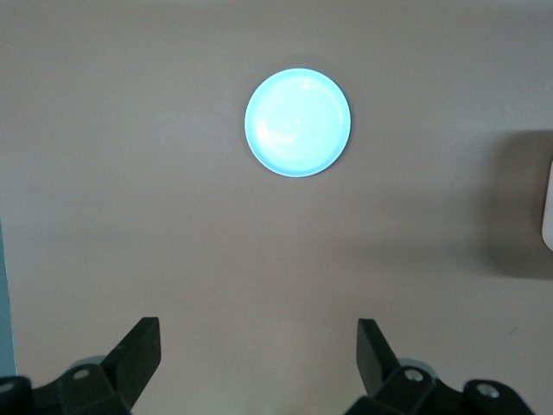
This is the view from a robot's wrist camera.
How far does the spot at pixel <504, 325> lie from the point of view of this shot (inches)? 24.1 inches
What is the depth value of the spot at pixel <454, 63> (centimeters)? 55.8 centimeters
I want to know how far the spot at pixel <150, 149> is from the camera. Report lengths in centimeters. 64.5 centimeters
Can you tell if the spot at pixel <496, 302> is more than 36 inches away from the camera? no
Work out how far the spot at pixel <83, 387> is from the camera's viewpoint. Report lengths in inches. 3.9 inches
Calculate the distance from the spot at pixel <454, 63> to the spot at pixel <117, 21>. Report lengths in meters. 0.606 meters
